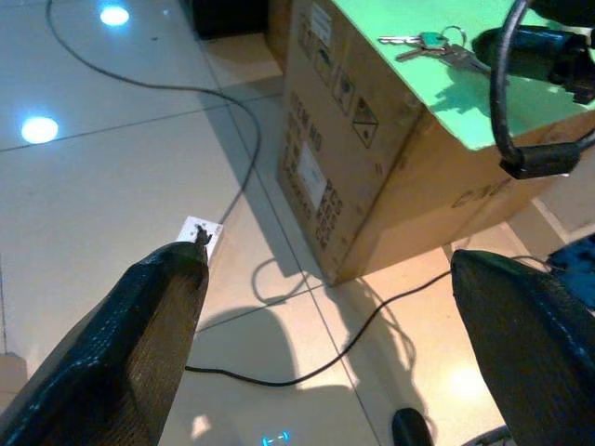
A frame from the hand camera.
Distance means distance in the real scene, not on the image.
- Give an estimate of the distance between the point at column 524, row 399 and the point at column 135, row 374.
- Around 7.1 cm.
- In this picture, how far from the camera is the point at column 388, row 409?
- The depth is 67.3 cm.
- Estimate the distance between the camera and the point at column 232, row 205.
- Somewhere near 82.0 cm.
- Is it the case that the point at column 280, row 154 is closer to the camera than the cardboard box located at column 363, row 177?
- No
